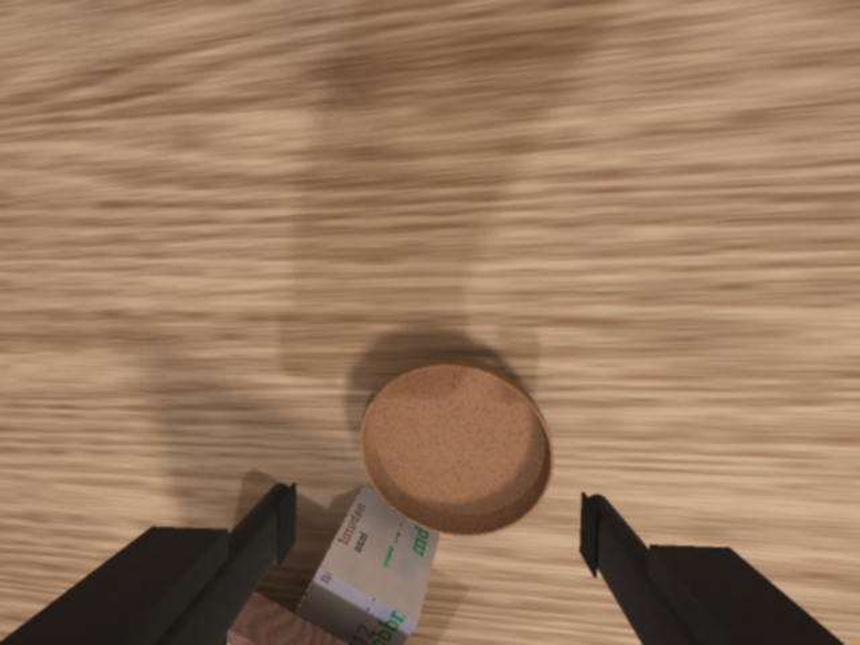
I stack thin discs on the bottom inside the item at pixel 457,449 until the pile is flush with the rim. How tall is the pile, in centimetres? 1.4
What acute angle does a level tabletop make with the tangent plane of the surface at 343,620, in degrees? 0
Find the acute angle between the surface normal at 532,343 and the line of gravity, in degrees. 0
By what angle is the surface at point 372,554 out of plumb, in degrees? 0
